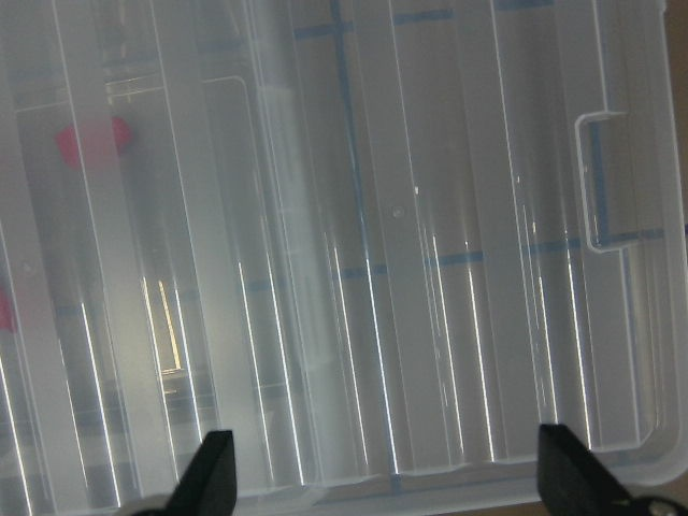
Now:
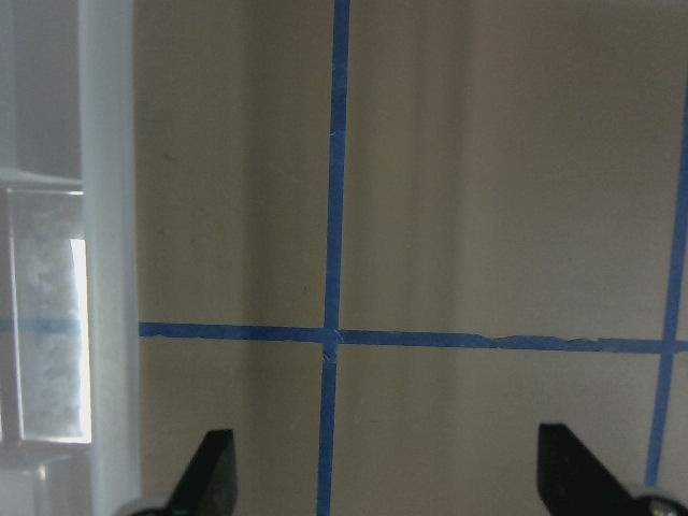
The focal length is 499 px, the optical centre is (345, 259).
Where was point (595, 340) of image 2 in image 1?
out of view
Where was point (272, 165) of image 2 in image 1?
[549, 132]
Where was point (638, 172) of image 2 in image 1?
out of view
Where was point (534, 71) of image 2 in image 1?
out of view
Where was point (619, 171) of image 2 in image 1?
out of view
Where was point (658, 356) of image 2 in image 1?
out of view
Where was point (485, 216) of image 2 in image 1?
out of view
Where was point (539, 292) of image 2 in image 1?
out of view
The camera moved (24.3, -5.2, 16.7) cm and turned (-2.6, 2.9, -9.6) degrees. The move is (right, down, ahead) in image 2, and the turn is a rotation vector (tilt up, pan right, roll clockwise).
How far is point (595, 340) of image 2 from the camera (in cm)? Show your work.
Same point in image 1: out of view, so can't triangulate
Depth by eye ≈ 34.8 cm
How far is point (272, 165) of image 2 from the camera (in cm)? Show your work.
Same point in image 1: (549, 132)
Lens distortion: small
With the camera's turn undone = (549, 132) rotated by (2.6, -2.9, 9.6) degrees = (542, 144)
Disparity in x = 542 - 272 = 270 px
Pixels from centre = 542 - 345 = 197 px
Depth = (focal length * move right - pixels from centre * move ahead) / disparity = (499 * 24.3 - 197 * 16.7) / 270 = (12125.7 - 3289.9) / 270 = 8835.8 / 270 = 32.7 cm
